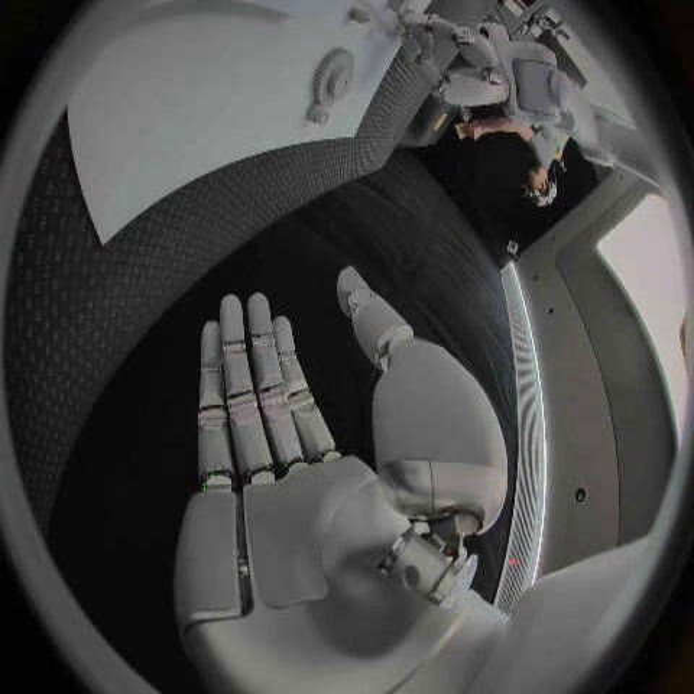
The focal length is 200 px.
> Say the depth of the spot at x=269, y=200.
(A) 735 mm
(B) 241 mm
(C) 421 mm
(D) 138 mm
(B) 241 mm
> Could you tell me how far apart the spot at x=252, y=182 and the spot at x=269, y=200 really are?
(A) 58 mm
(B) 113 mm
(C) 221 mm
(A) 58 mm
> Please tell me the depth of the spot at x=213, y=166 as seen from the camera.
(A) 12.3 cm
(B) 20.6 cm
(A) 12.3 cm
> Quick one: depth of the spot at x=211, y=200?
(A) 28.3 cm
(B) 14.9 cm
(B) 14.9 cm
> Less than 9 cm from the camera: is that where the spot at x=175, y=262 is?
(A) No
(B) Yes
(A) No
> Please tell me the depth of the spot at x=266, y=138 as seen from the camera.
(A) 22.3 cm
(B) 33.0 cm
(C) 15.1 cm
(C) 15.1 cm
